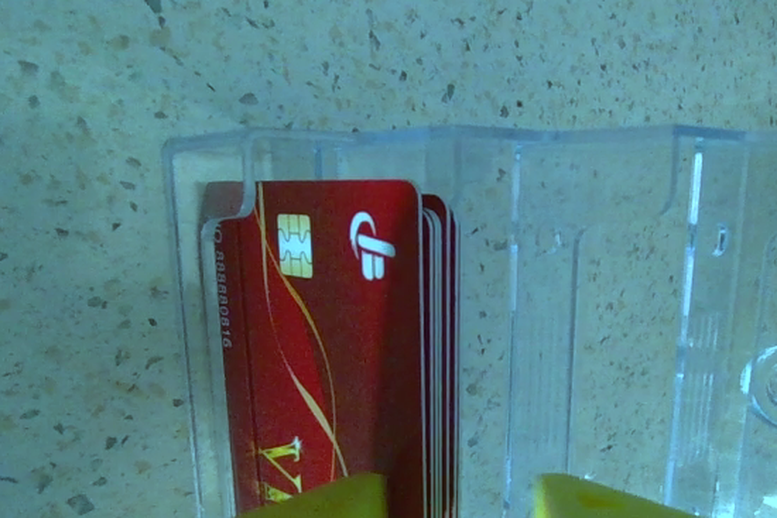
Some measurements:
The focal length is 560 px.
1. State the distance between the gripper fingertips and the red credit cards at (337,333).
Approx. 3.5 cm
